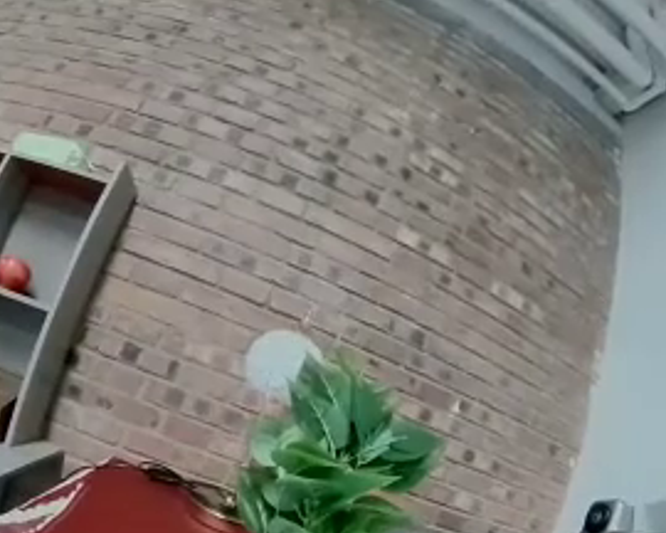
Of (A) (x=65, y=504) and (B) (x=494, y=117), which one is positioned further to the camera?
(B) (x=494, y=117)

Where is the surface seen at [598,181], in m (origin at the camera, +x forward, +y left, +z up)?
(1.380, -1.016, 0.385)

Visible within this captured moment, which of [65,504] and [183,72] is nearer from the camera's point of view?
[65,504]

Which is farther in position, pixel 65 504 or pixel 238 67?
pixel 238 67

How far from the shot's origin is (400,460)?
1.179 feet

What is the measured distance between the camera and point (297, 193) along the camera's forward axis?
0.955 metres

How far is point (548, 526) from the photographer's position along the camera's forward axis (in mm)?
904

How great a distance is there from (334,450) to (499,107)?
1327mm

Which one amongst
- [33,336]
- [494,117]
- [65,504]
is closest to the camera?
[65,504]

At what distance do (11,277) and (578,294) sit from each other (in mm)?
1548

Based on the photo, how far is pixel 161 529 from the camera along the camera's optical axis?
38.1 cm

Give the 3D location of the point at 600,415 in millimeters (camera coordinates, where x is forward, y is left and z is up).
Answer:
(1027, -886, -417)

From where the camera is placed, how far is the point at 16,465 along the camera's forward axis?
1.385 feet

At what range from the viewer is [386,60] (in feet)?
3.932

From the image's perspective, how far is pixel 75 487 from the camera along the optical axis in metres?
0.393

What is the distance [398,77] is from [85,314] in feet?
3.614

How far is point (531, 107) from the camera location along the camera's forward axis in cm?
136.4

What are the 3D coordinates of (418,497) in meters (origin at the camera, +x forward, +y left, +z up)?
(0.809, -0.232, -0.563)

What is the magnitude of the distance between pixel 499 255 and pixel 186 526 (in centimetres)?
105.3

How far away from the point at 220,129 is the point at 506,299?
2.928 ft

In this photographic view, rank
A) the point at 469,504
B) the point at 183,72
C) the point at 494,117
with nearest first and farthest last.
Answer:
1. the point at 469,504
2. the point at 183,72
3. the point at 494,117

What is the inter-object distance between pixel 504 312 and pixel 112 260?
102.5 centimetres

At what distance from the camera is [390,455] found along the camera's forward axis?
1.197 feet
